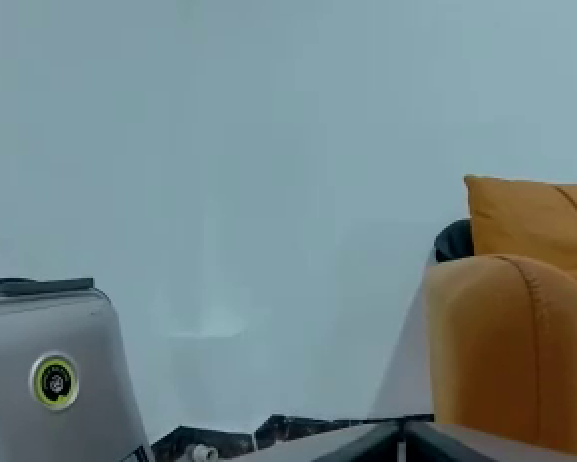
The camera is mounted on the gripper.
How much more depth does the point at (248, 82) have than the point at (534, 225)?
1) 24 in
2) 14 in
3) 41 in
2
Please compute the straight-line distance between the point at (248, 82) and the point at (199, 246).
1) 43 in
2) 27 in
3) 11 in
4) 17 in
4
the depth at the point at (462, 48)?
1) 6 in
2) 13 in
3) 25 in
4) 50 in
3
